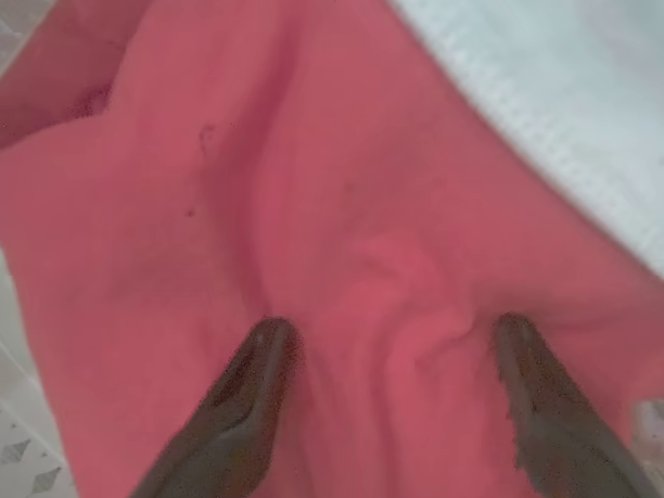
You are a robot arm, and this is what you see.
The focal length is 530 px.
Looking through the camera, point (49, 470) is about 180 mm away.
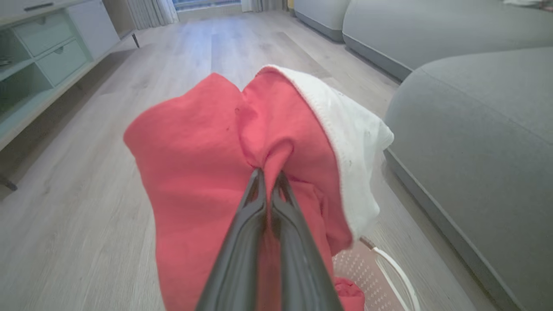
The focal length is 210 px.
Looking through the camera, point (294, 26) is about 2235 mm away.
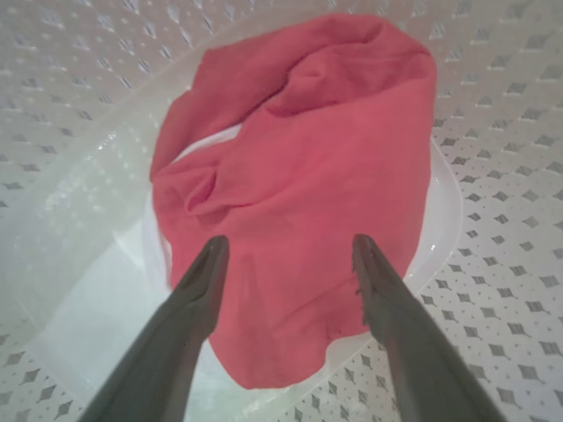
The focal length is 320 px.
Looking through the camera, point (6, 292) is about 166 mm away.
